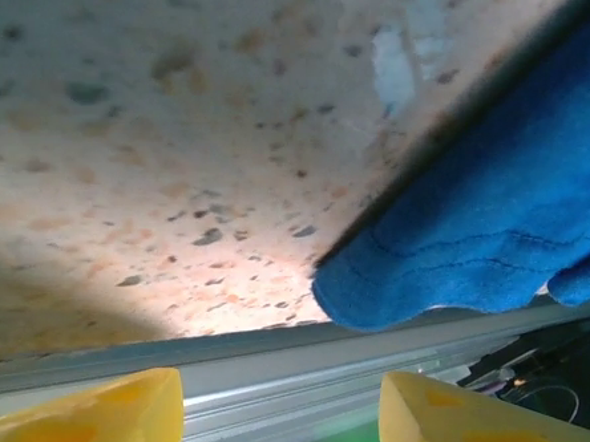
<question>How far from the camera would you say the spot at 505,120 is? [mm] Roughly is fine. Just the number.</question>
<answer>70</answer>
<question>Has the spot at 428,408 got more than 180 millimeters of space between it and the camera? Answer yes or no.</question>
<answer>No</answer>
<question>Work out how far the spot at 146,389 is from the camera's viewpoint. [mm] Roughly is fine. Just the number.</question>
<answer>79</answer>
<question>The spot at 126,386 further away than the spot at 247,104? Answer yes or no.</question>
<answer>Yes</answer>
